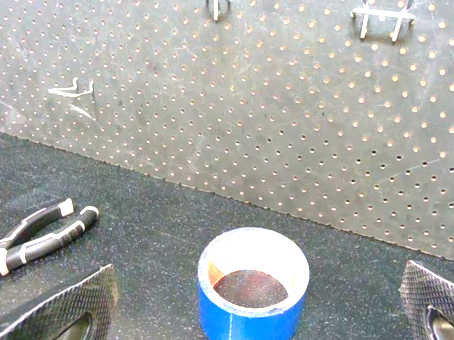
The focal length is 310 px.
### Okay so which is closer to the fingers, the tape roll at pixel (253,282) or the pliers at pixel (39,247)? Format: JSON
{"value": "tape roll"}

